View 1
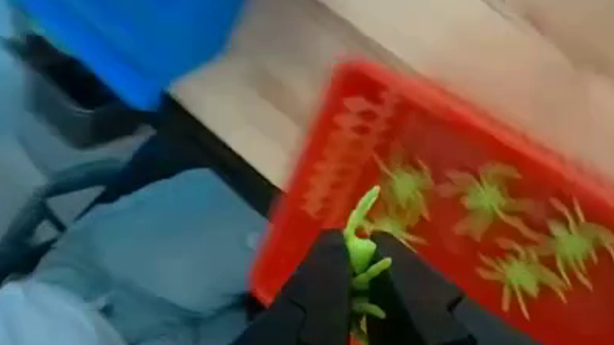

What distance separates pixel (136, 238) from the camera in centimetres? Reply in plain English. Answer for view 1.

70.5 centimetres from the camera.

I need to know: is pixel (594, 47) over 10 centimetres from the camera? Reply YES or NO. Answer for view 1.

YES

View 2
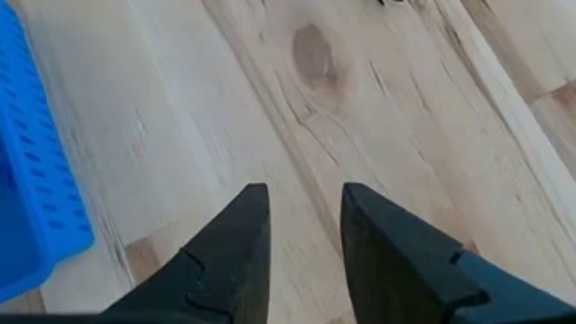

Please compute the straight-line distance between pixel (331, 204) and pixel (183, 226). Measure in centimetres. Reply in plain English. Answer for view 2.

~6.4 centimetres

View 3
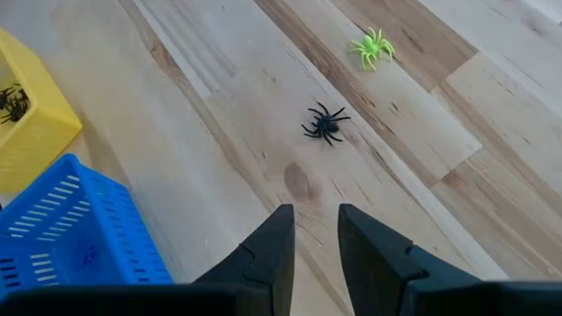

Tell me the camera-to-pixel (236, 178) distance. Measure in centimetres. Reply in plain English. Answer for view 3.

Close to 24.8 centimetres.

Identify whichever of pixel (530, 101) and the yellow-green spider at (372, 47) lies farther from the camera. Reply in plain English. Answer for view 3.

The yellow-green spider at (372, 47).

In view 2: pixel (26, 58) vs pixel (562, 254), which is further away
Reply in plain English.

The farther one is pixel (26, 58).

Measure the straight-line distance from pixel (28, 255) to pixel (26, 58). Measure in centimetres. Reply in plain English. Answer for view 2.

~9.1 centimetres

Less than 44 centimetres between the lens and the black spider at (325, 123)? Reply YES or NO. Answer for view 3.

YES

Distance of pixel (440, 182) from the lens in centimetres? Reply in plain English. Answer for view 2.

The camera is 21.2 centimetres from pixel (440, 182).

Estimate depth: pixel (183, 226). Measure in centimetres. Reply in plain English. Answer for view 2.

Depth: 22.5 centimetres.

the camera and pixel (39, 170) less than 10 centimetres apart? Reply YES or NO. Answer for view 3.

NO

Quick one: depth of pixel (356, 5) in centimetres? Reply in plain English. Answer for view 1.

It's roughly 21.4 centimetres from the lens.

